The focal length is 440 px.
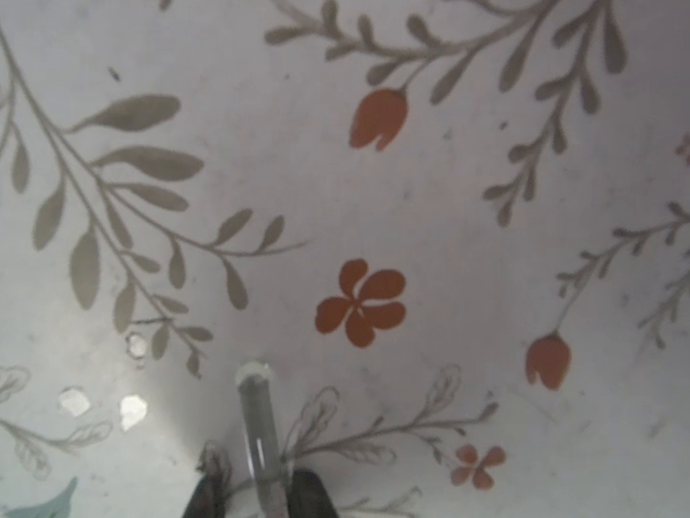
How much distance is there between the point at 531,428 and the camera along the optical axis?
101 mm

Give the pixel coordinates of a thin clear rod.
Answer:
[256, 422]

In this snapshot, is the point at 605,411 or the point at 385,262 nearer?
the point at 385,262

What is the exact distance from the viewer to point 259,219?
0.246ft

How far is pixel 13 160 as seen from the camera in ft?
0.208

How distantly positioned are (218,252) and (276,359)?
0.023 m

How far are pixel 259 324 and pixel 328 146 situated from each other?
3.3 cm

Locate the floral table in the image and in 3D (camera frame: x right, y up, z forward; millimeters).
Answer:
(416, 202), at (11, 9, 79)

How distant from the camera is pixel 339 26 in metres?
0.067

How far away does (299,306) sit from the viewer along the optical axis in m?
0.082

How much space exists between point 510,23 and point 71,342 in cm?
9.1

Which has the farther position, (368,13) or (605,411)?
(605,411)

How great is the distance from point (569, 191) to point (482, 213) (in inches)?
0.59

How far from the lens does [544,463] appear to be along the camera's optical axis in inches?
4.13

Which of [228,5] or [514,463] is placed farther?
[514,463]

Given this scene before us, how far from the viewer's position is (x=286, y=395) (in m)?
0.088

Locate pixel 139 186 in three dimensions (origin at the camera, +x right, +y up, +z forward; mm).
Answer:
(-35, 12, 69)

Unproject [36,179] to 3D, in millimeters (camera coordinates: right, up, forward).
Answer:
(-52, 13, 65)

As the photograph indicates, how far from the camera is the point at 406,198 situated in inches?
3.10
